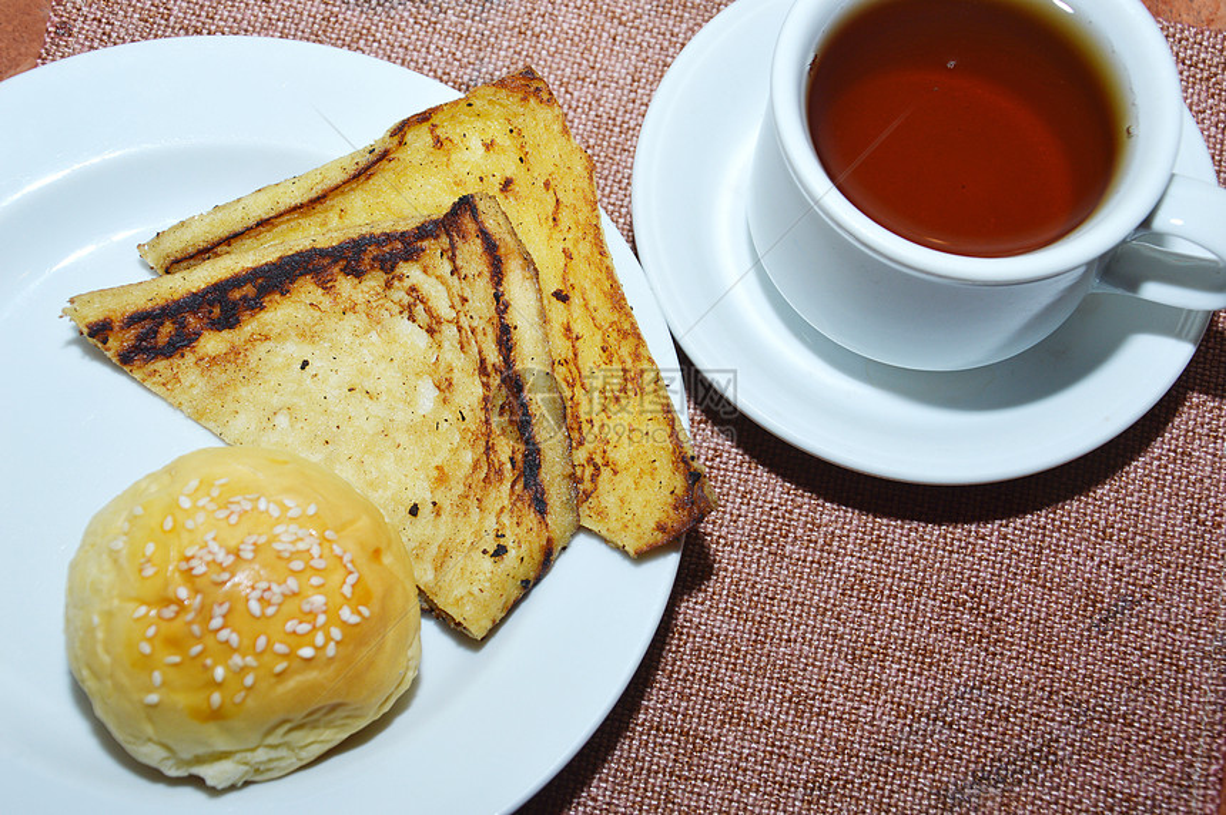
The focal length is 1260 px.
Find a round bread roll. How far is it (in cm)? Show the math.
Location: (240, 616)
Edges: (69, 639), (414, 590)
Size in pixels = sqrt((414 - 69)^2 + (639 - 590)^2) = 348 px
Real size ≈ 8.0 cm
Depth = focal length * real size / size in pixels = 1260 * 8.0 / 348 = 29.0 cm
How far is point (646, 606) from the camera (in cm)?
30.8
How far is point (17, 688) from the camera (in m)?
0.309
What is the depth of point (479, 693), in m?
0.309
